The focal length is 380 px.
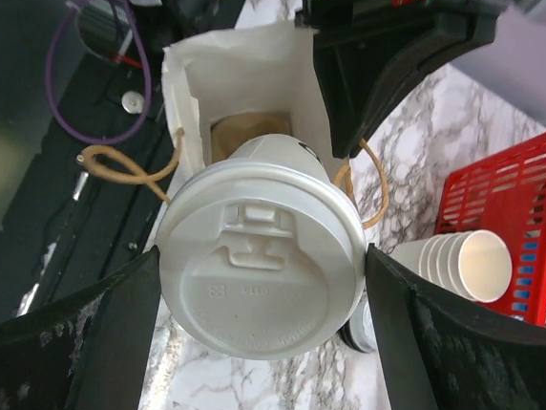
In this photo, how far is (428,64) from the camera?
21.5 cm

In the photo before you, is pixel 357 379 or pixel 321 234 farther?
pixel 357 379

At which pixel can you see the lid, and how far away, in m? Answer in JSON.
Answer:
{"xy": [261, 269], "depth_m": 0.144}

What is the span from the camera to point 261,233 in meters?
0.135

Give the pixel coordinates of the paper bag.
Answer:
(220, 69)

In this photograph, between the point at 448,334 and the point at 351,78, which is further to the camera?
the point at 351,78

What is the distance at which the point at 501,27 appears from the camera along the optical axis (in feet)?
2.110

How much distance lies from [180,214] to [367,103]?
0.497 feet

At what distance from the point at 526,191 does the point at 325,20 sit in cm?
41.7

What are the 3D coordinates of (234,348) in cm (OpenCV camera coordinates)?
(-1.7, 6.2, 16.1)

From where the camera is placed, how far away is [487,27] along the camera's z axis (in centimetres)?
19.0

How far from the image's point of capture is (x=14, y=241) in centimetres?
44.2

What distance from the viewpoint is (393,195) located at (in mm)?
640

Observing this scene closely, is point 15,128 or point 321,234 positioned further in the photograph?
point 15,128

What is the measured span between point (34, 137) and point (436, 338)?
513 millimetres

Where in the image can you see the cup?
(280, 152)

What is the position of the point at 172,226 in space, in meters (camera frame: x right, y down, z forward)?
(-0.037, 0.008, 0.139)

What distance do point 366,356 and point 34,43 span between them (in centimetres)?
64.0

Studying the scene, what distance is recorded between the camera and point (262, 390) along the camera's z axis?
1.728 feet

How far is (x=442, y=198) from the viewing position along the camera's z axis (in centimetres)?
67.0
